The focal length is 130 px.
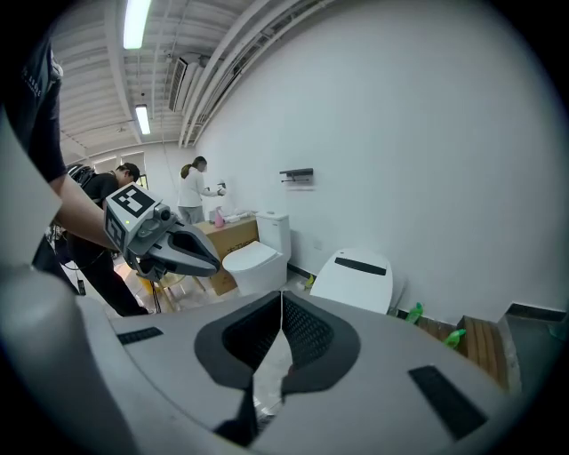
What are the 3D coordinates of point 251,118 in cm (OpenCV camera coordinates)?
(-40.9, -136.7, 141.4)

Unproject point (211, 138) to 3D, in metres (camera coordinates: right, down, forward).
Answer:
(-1.623, -1.974, 2.483)

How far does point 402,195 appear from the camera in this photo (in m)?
0.655

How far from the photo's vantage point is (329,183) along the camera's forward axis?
0.996m

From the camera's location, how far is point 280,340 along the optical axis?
0.782 meters

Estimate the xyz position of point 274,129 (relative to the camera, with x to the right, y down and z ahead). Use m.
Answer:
(-0.094, -1.010, 1.222)

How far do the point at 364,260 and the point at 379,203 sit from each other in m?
0.388

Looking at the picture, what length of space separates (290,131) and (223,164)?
171.0 cm

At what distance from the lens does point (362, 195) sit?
843 millimetres

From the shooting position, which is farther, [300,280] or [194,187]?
[194,187]

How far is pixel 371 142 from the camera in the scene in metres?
0.693

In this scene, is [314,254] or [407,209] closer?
[407,209]

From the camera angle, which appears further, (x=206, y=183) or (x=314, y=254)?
(x=206, y=183)

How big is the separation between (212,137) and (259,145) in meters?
1.835

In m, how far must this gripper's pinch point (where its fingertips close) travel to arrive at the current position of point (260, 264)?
1.011

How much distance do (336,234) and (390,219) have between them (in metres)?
0.434

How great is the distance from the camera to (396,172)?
0.646 m

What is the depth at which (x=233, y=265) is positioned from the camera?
3.493ft

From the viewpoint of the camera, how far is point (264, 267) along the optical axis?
111.0cm

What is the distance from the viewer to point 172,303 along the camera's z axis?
1.099 m

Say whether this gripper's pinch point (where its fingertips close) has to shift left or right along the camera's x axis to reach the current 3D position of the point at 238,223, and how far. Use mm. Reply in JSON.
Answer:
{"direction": "left", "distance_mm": 458}

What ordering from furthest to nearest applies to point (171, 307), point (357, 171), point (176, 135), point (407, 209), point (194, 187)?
point (176, 135) → point (194, 187) → point (171, 307) → point (357, 171) → point (407, 209)

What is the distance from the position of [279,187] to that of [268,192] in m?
0.199

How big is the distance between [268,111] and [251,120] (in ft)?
1.188

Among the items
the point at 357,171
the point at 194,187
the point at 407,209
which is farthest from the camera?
the point at 194,187

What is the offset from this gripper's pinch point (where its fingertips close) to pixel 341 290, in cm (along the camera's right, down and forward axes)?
(32.1, 29.3, 53.6)

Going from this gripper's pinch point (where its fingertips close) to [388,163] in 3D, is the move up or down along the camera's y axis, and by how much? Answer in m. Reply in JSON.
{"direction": "up", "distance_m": 0.442}
